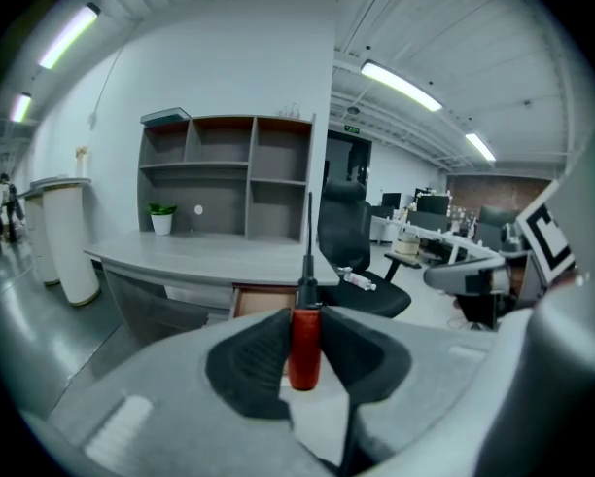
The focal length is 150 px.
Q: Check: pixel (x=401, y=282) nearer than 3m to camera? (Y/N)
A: Y
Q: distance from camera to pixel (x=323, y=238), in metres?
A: That's 0.99m.
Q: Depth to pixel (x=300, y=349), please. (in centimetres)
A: 10cm from the camera.
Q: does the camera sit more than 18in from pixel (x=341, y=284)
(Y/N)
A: Y
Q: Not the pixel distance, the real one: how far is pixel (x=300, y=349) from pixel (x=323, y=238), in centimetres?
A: That's roughly 91cm.
